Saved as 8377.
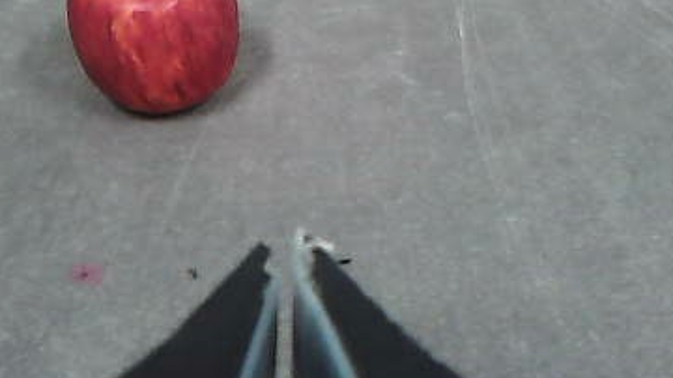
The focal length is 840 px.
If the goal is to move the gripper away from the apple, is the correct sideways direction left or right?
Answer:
right
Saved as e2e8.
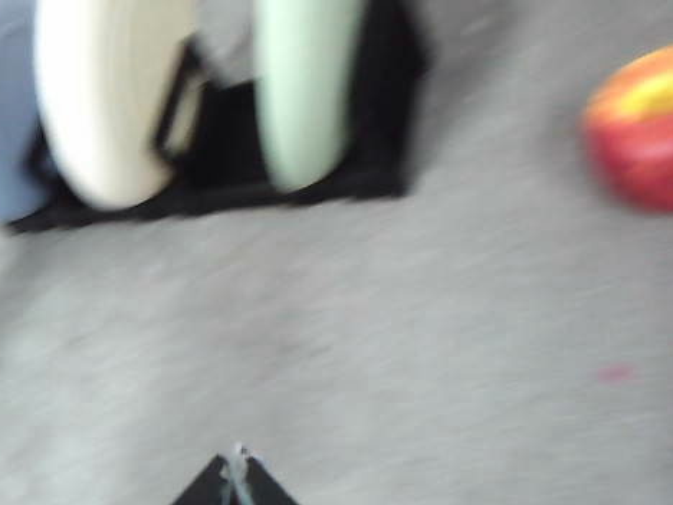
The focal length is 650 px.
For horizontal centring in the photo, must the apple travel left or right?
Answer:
left
